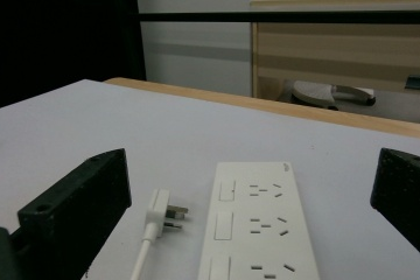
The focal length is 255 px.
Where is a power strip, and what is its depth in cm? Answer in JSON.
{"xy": [258, 227], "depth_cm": 21.2}
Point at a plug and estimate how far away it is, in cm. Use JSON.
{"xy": [157, 213], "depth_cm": 22.1}
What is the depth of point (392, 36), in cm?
121.9
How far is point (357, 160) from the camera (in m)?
0.33
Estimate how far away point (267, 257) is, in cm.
18.9
